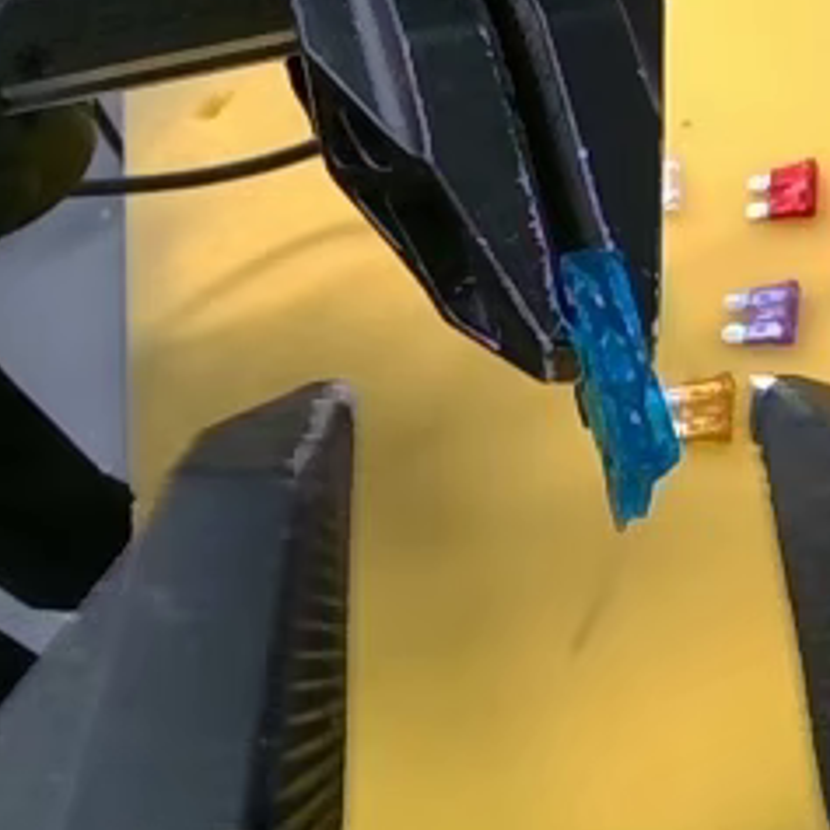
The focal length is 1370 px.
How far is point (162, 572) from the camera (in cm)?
7.1
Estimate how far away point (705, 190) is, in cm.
38.8
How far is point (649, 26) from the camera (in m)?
0.13
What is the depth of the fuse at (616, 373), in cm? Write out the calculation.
Real size ~ 2.0 cm
Opposite edges: (580, 250), (652, 495)
Apparent size = sqrt((652 - 580)**2 + (495 - 250)**2) = 255 px
Depth = focal length * real size / apparent size = 1370 * 2.0 / 255 = 10.7 cm
